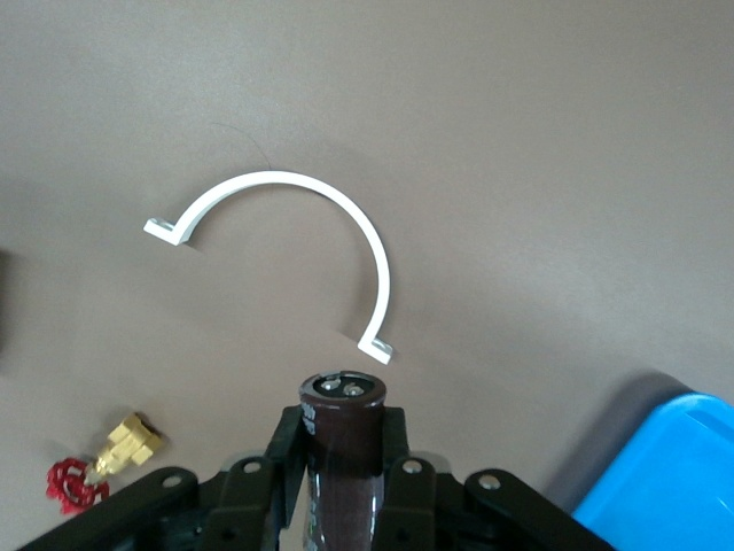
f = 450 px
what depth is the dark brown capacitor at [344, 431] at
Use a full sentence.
Measured from the camera, the dark brown capacitor at [344, 431] is 5.7 inches away.
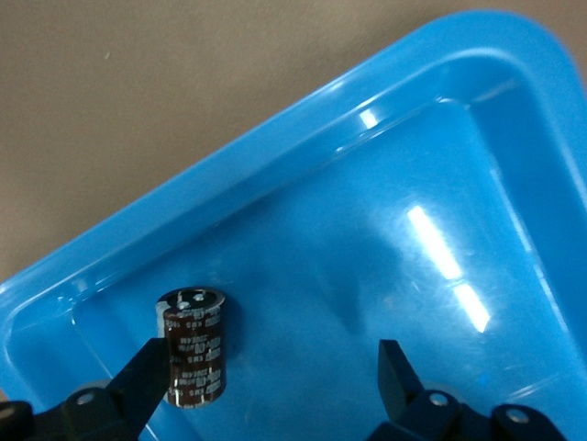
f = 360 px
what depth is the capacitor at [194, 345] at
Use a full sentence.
Measured from the camera, the capacitor at [194, 345] is 5.9 inches away.
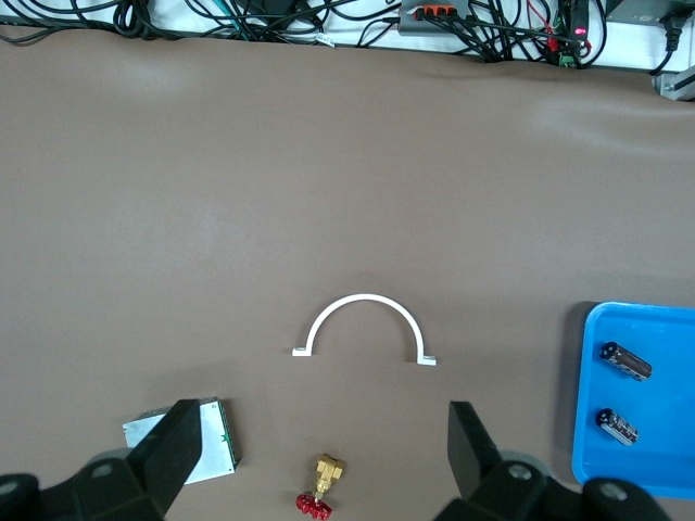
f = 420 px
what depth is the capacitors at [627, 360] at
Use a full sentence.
Measured from the camera, the capacitors at [627, 360] is 22.8 inches away.
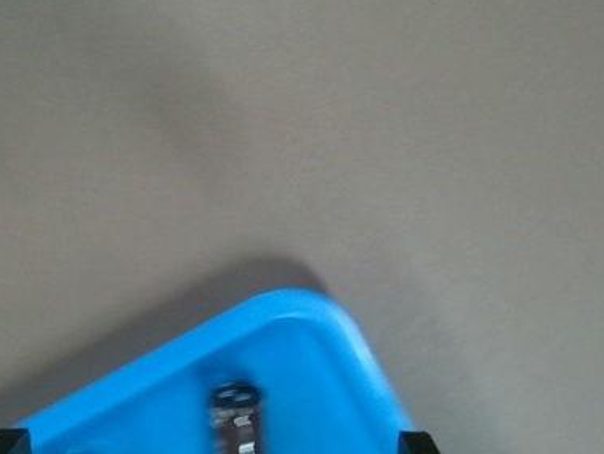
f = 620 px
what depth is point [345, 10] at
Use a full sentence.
Measured from the camera, point [345, 10] is 11.8 inches away.
